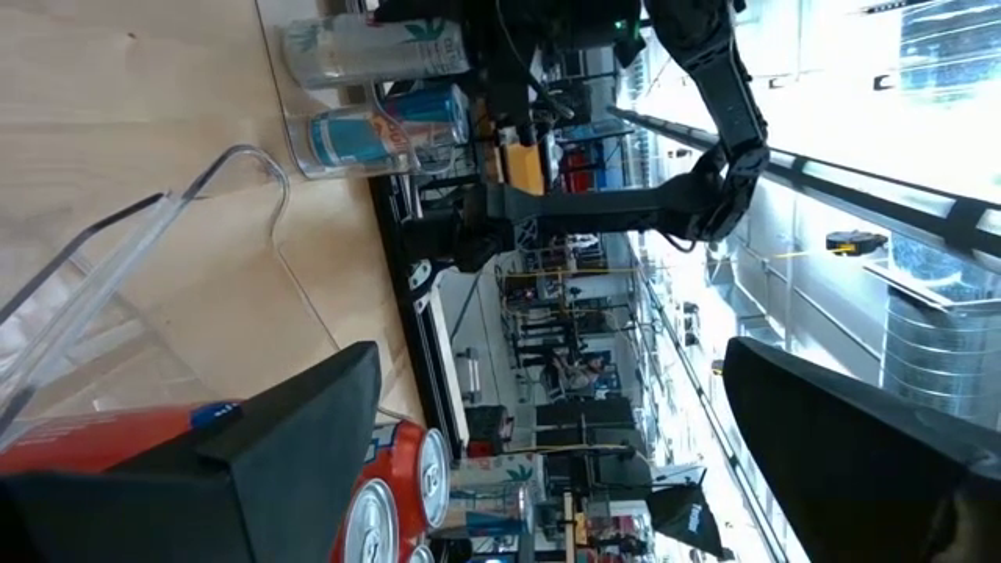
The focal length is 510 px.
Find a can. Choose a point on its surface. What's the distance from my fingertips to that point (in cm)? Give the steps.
Where the fingertips would meet: at (548, 369), depth ~ 10.9 cm
Can: at (346, 49), depth ~ 37.1 cm
Ahead = object depth - fingertip depth = 37.1 - 10.9 = 26.2 cm
Right of the fingertips ~ -12.2 cm
Down from the fingertips ~ -18.9 cm
Distance = sqrt(ahead**2 + right**2 + down**2) = sqrt(26.2**2 + (-12.2)**2 + (-18.9)**2) = 34.5 cm
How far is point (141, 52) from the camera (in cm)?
25.0
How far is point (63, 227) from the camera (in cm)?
20.7
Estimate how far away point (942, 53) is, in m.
2.226
